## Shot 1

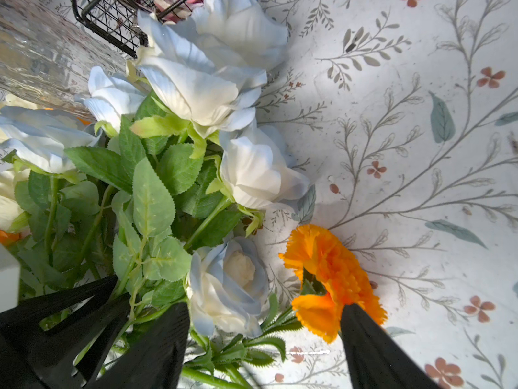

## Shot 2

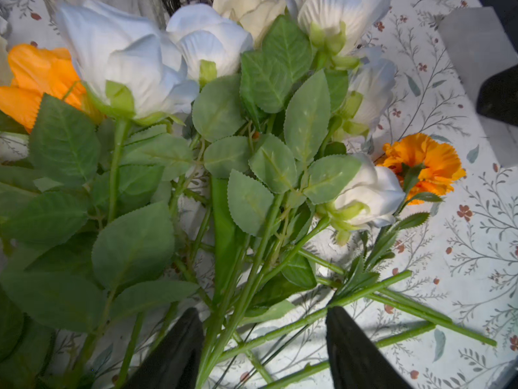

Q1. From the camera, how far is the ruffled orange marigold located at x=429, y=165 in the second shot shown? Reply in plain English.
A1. Seen from the camera, the ruffled orange marigold located at x=429, y=165 in the second shot shown lies at a depth of 20.3 cm.

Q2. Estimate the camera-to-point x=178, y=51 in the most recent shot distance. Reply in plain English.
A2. The z-distance from the camera to point x=178, y=51 in the most recent shot is 13.8 cm.

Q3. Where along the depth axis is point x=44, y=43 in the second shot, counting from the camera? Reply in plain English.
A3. Relative to the camera, point x=44, y=43 in the second shot sits at a depth of 20.8 cm.

